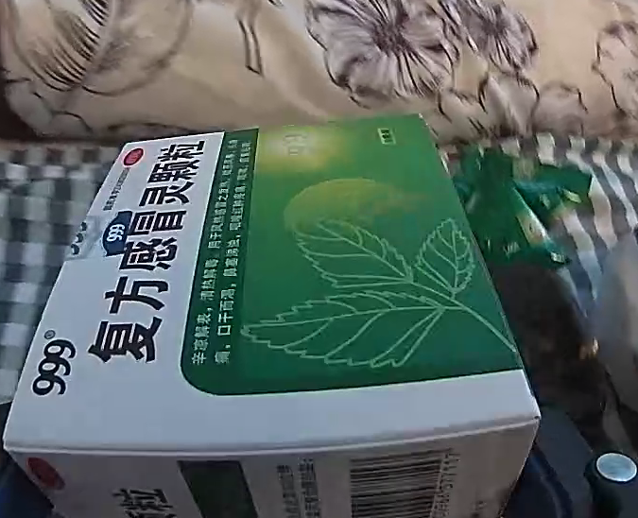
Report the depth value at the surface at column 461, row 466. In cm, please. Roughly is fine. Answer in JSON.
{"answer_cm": 8}
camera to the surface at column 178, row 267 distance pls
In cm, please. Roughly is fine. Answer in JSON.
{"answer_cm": 10}
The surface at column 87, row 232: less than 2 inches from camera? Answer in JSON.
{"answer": false}
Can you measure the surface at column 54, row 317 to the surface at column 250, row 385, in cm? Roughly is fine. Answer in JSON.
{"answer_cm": 4}
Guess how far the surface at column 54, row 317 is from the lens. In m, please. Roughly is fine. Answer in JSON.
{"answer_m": 0.09}
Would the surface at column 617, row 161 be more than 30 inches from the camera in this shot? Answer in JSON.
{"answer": false}
